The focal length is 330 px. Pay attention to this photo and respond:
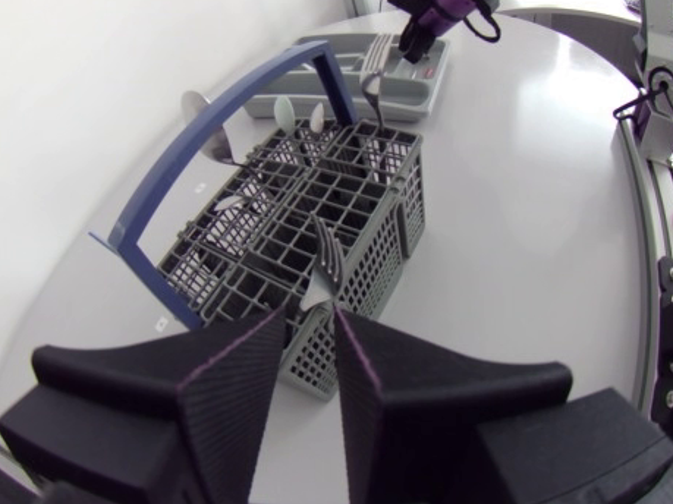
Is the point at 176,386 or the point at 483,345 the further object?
the point at 483,345

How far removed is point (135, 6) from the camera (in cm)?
47.6

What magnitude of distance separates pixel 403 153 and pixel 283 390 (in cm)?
24.3

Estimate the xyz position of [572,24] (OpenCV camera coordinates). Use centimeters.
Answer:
(154.0, -140.8, 133.3)

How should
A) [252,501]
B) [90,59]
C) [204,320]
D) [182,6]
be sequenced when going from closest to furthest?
[204,320] < [252,501] < [90,59] < [182,6]

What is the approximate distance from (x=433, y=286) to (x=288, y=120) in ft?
0.699

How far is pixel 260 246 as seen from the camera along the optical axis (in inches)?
9.15

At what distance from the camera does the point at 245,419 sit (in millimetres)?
72

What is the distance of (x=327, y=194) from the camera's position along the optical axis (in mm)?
242

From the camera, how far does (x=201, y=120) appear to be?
164mm

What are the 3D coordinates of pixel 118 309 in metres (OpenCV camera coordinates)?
(-0.309, 0.088, 0.396)

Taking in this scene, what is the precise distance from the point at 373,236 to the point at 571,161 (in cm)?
32.8

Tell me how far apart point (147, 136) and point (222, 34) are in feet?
1.160

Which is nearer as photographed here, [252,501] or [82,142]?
[252,501]

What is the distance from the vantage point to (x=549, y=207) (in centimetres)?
32.4

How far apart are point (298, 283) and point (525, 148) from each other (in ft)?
1.188

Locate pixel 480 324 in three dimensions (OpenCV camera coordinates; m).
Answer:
(0.131, 0.068, 0.279)

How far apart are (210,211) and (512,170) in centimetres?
35.0

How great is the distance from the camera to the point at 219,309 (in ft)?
0.675

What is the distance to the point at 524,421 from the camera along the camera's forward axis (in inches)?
1.55

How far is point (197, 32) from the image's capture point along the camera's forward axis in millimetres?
647

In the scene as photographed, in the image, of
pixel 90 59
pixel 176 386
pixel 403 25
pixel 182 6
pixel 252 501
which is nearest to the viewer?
pixel 176 386

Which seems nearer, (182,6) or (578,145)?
(578,145)
